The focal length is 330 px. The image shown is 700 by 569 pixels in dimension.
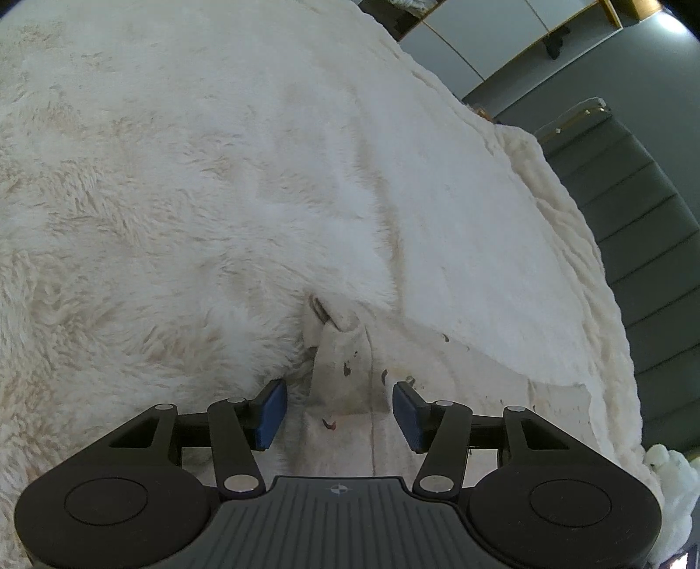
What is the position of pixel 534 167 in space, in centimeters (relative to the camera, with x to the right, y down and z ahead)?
(71.6, -54.2, 101.2)

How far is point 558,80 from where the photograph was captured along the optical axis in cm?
141.9

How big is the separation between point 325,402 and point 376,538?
9.7 cm

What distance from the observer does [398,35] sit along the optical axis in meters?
1.46

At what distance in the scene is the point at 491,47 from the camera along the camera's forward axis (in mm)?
1401

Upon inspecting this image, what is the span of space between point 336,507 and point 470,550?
28mm

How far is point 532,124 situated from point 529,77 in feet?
1.33

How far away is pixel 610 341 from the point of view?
75.9 cm

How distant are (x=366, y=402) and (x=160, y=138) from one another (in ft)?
0.57

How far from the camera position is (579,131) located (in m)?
1.25

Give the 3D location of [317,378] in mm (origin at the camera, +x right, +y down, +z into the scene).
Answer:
(-13, 31, 146)

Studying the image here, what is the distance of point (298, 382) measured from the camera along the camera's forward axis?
0.14 meters

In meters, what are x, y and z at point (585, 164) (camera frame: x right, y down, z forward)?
(1.240, -0.754, 1.234)

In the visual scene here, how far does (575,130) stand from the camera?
4.133 ft

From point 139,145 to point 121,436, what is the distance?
0.13 metres

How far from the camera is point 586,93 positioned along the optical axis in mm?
1249

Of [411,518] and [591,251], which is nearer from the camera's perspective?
[411,518]

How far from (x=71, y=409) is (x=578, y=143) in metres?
2.03

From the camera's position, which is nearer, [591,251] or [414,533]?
[414,533]

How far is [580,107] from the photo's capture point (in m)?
1.20

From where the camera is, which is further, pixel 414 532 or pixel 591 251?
pixel 591 251
